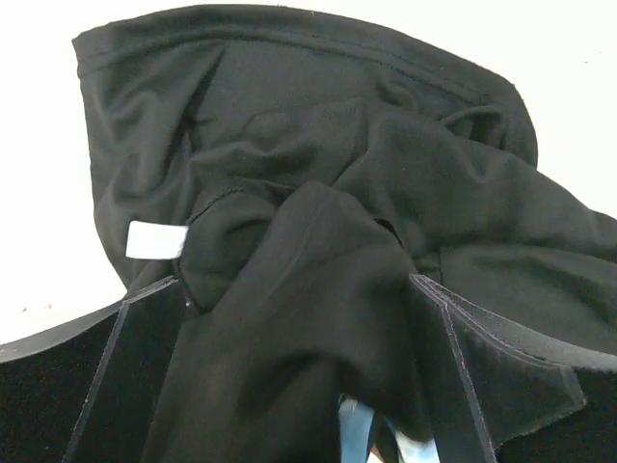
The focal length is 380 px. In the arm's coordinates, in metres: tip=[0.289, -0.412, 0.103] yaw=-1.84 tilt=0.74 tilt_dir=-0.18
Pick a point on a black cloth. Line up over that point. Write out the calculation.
Black cloth: pixel (273, 129)
Spot straight below the gripper: (293, 283)
Gap right in the image ~ -0.019 m
Gap up in the image ~ 0.068 m
Image right, in the arm's axes = (cos(yaw), sin(yaw)) = (cos(-1.84), sin(-1.84)) = (-0.266, -0.964)
Image up, in the arm's axes = (-sin(yaw), cos(yaw)) = (0.964, -0.266)
Move = gap right * image right + gap up * image up = -0.019 * (-0.266, -0.964) + 0.068 * (0.964, -0.266) = (0.071, 0.000) m
Target = tip + move = (0.289, -0.412) + (0.071, 0.000) = (0.360, -0.412) m
Distance to move = sqrt(0.071**2 + 0.000**2) = 0.071 m
Lined up to begin with (within 0.02 m)? 0.071 >= 0.02, so no
